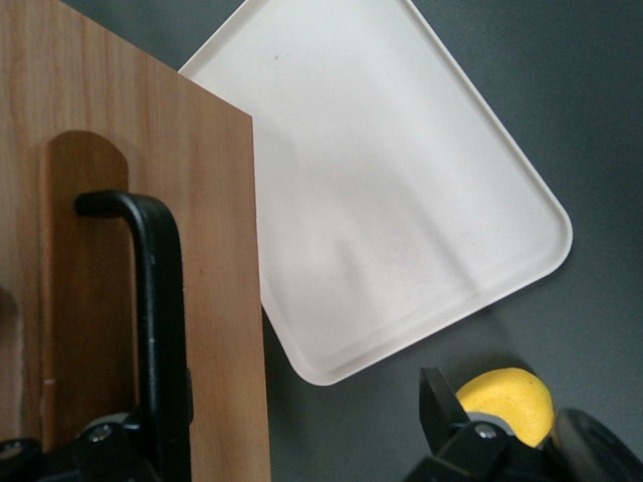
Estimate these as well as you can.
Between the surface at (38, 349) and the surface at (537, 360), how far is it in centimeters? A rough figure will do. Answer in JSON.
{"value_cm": 31}
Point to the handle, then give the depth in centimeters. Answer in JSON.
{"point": [162, 332], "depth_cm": 11}
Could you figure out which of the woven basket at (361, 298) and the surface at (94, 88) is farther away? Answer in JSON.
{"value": null}
